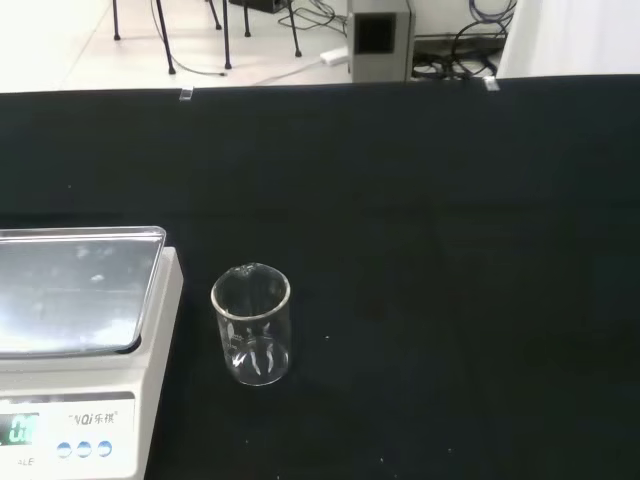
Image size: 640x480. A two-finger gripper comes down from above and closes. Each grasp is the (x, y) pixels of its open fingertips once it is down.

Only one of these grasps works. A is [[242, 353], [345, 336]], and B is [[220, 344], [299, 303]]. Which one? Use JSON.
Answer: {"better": "B", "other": "slips"}

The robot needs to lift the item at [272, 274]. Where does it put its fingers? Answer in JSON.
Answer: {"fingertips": [[203, 320], [302, 305]]}

